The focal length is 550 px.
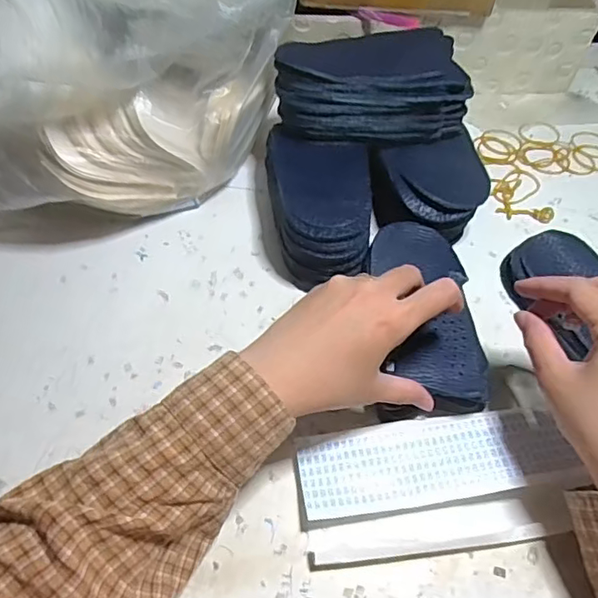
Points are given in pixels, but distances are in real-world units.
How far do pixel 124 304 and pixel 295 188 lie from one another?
0.160m

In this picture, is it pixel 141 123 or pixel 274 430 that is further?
pixel 141 123

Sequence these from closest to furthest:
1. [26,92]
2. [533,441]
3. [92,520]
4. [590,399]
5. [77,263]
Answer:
[92,520] < [590,399] < [533,441] < [26,92] < [77,263]

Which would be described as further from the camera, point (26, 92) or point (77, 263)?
point (77, 263)

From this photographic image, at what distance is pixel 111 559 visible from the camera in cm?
26.5

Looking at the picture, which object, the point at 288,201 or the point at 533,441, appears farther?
the point at 288,201

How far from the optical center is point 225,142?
42.7 cm

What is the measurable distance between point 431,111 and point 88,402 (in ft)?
1.121

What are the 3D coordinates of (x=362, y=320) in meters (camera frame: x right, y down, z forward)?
(0.035, 0.012, 0.305)

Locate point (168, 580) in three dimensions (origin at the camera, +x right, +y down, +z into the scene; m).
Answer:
(-0.068, 0.147, 0.288)

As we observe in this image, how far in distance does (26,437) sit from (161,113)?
242 millimetres

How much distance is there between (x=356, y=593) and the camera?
31.6cm

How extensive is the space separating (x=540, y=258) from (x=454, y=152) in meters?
0.112

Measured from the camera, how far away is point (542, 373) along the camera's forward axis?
308 millimetres

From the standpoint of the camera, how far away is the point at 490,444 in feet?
1.165

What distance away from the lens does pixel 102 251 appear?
1.511 feet

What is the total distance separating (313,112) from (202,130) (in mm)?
88

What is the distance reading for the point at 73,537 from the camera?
254 mm

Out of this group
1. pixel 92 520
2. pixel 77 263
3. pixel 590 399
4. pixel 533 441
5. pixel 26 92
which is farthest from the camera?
pixel 77 263

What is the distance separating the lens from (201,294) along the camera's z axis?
437 mm

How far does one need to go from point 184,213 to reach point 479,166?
252 mm

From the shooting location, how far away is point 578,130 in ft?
1.877

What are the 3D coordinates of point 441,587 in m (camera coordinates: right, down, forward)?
(0.083, 0.168, 0.320)
